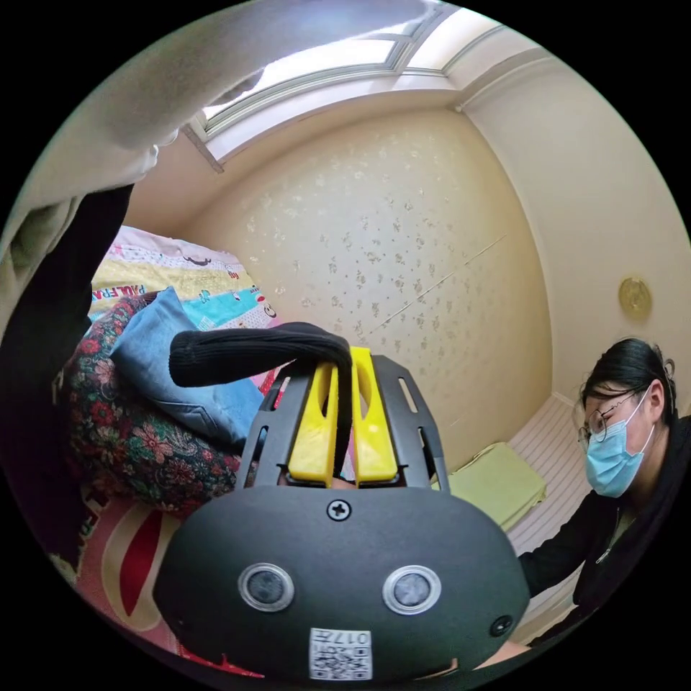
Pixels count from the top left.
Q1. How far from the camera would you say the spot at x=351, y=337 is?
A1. 52.8 inches.

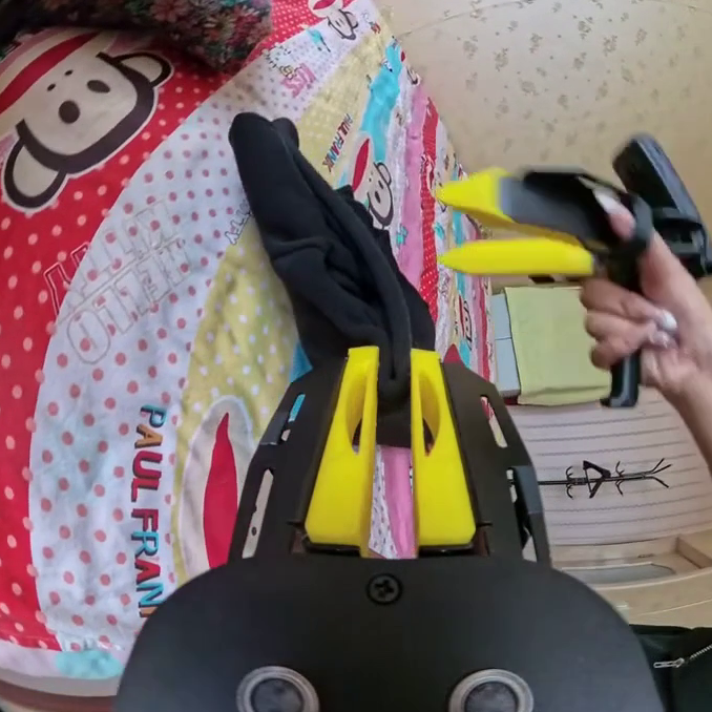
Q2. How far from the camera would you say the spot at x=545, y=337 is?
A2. 80.5 inches.

